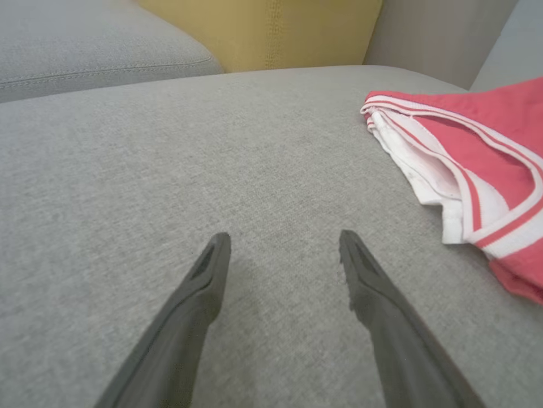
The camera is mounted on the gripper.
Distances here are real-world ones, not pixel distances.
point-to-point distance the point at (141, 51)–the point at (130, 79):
5.7 centimetres
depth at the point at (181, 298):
9.8 centimetres
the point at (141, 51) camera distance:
42.8 centimetres
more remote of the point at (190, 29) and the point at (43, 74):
the point at (190, 29)
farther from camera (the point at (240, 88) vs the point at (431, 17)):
the point at (431, 17)
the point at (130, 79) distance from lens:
40.7 centimetres
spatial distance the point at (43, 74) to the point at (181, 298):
40.6 centimetres
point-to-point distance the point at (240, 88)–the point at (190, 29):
33.4 centimetres
